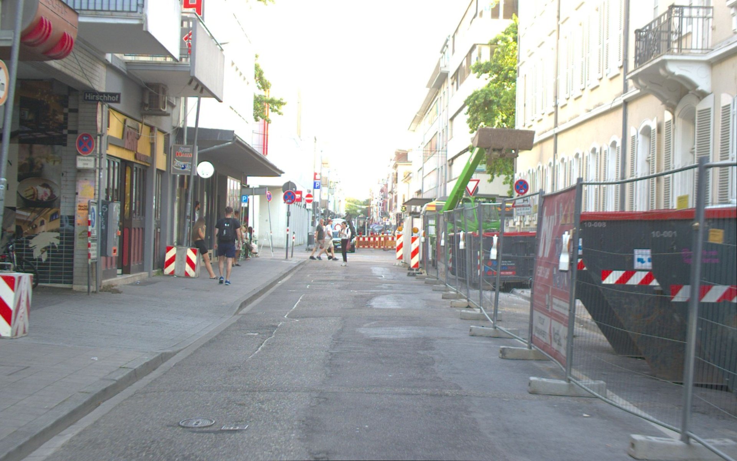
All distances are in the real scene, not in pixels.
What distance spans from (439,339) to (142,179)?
1255 cm

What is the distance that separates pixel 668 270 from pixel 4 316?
7.92m

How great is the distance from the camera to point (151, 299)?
25270 millimetres

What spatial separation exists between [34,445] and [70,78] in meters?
13.8

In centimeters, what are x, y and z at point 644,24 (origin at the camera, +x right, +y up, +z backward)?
(700, 501, -3303)

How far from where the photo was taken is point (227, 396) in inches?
466

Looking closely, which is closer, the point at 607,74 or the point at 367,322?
the point at 367,322

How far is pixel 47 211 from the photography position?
82.2 feet

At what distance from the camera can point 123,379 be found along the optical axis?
41.4 ft

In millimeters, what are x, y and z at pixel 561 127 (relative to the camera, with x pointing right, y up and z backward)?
(7015, 3510, -47317)

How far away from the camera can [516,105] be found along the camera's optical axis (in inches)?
2476

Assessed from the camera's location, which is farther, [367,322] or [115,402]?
[367,322]

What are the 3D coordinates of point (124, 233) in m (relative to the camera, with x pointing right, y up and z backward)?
(-4.55, -0.15, -24.82)

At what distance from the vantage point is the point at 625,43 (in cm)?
3561

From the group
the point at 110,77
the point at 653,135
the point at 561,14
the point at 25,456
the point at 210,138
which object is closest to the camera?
the point at 25,456

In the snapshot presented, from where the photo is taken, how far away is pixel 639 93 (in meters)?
33.1

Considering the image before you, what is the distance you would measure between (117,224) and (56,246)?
1311 mm

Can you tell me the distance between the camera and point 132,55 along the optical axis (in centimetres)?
2412

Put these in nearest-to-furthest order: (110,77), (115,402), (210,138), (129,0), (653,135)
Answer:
(115,402), (129,0), (110,77), (653,135), (210,138)

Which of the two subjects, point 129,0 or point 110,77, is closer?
point 129,0

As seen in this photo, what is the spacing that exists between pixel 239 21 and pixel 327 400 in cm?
3500

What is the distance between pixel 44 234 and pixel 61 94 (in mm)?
2665

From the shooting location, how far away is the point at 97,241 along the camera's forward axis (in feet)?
78.3
